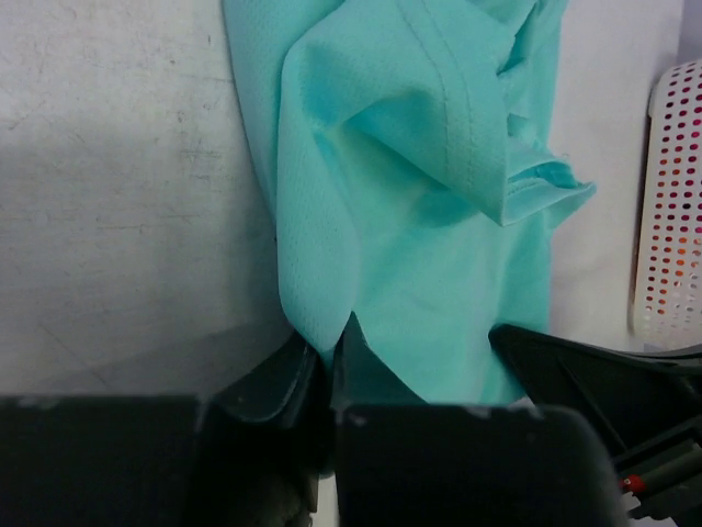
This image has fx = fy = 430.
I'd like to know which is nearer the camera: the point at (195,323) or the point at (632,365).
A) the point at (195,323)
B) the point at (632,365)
A
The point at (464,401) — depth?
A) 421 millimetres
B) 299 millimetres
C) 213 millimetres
C
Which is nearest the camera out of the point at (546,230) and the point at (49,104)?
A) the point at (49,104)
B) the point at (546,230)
A
